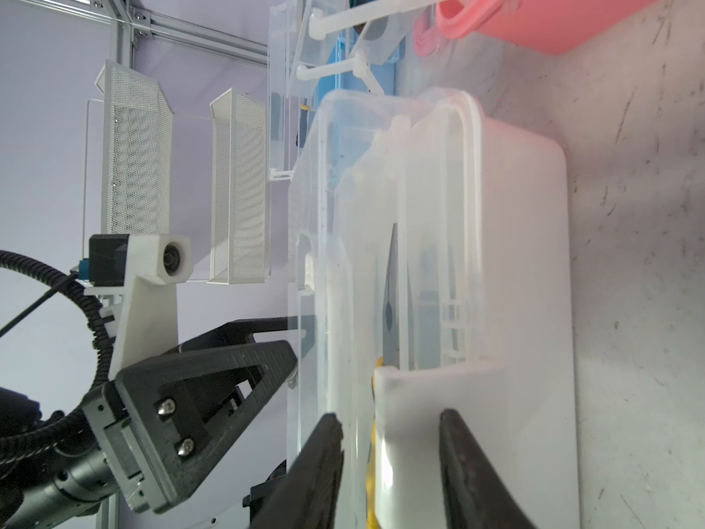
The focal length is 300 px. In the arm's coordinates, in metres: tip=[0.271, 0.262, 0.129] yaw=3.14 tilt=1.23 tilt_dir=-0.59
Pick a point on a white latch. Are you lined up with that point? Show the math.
White latch: at (426, 403)
Spot straight below the gripper: (388, 429)
Offset right in the picture ≈ 0.008 m
Offset up in the picture ≈ 0.009 m
Picture right, in the arm's axes = (cos(yaw), sin(yaw)) = (cos(3.14), sin(3.14)) = (-1.000, 0.002)
Picture up, in the arm's axes = (-sin(yaw), cos(yaw)) = (-0.002, -1.000)
Move = offset right × picture right + offset up × picture up = 0.008 × (-1.000, 0.002) + 0.009 × (-0.002, -1.000) = (-0.008, -0.009) m
Goal = tip + move = (0.271, 0.262) + (-0.008, -0.009) = (0.263, 0.253) m
Length of the move = √((-0.008)² + (-0.009)²) = 0.012 m
Lined up (within 0.02 m)? 0.012 < 0.02, so yes
